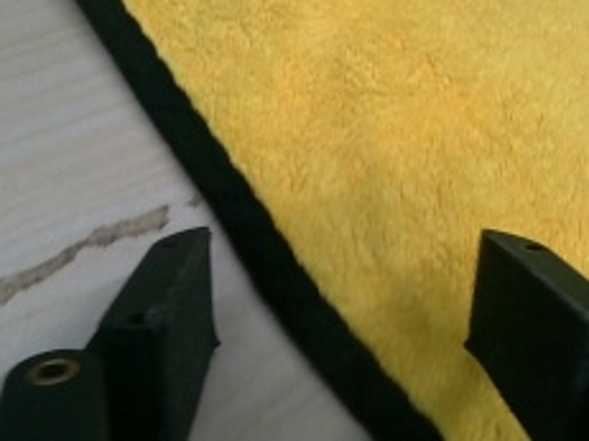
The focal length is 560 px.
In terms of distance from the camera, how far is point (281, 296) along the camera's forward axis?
0.379 ft

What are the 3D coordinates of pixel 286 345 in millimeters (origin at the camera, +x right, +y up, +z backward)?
(-2, -25, -111)

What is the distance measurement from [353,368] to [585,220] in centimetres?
6.9

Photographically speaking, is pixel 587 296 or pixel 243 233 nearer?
pixel 587 296

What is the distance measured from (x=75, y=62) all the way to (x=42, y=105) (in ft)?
0.050

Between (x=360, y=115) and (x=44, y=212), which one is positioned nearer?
(x=44, y=212)

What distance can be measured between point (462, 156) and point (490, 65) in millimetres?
34

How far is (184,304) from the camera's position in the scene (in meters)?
0.078

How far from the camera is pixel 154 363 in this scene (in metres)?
0.068

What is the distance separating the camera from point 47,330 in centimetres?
10.7

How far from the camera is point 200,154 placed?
0.130 metres

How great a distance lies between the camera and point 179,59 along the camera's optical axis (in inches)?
5.66

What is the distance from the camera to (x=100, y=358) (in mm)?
68

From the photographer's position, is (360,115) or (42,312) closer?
(42,312)

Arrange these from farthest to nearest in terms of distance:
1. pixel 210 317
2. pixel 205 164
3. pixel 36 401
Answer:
1. pixel 205 164
2. pixel 210 317
3. pixel 36 401

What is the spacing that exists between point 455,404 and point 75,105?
0.109 metres

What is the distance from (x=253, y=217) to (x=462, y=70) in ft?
0.244

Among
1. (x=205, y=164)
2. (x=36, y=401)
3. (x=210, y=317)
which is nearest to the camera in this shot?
(x=36, y=401)

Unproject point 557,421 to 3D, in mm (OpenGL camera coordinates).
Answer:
(35, -27, -72)

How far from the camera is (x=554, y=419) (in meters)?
0.073

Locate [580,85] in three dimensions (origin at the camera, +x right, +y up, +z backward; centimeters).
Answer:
(7.9, 3.7, -15.4)

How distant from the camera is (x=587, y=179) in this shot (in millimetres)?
138

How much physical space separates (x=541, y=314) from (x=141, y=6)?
5.06 inches
